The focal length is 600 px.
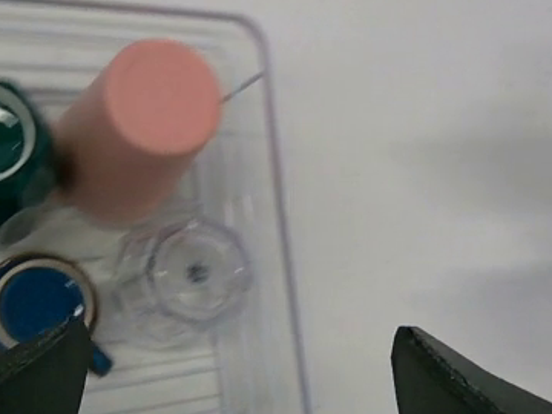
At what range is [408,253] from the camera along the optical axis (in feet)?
1.75

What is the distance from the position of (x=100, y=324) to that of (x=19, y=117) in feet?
0.58

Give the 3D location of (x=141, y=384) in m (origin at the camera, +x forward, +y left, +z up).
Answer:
(0.416, 0.096, -0.126)

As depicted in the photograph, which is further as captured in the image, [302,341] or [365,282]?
[365,282]

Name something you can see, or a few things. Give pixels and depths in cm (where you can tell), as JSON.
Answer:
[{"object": "navy mug", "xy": [34, 305], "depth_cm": 30.5}, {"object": "tumbler", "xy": [143, 123], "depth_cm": 29.5}, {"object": "glass", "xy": [189, 272]}]

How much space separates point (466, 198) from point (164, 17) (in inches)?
12.41

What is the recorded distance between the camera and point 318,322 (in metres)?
0.48

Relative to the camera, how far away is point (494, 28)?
62.6 cm

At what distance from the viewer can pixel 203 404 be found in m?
0.43

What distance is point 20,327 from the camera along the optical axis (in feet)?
0.98

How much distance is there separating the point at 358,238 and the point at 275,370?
0.439 feet

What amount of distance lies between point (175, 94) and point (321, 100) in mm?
236

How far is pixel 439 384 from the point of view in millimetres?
110

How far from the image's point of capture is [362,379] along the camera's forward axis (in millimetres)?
493

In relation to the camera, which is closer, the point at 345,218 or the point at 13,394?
the point at 13,394

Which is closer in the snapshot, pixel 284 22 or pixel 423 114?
pixel 284 22

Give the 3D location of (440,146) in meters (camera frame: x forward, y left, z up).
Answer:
(0.570, -0.153, 0.055)

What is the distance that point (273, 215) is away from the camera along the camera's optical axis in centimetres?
48.4
